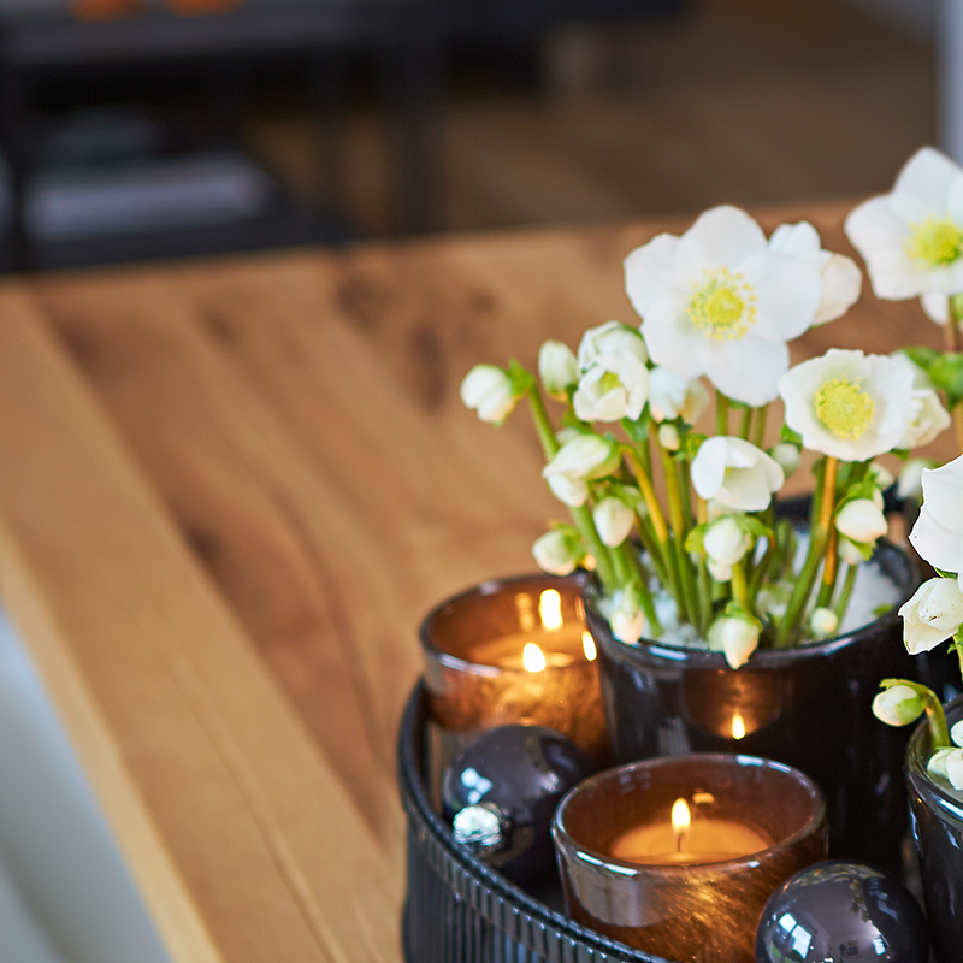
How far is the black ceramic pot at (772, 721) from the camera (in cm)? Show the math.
Endpoints: (599, 674), (920, 674)
Real span ≈ 11.1 cm
Span in the image = 920 - 599 = 321 px
Focal length ≈ 4750 px
Distance = focal length × real span / span in the image = 4750 × 11.1 / 321 = 164.3 cm
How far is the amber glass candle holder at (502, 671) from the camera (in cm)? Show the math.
Endpoints: (573, 576), (573, 743)
Real span ≈ 6.1 cm
Span in the image = 743 - 576 = 167 px
Distance = focal length × real span / span in the image = 4750 × 6.1 / 167 = 173.5 cm
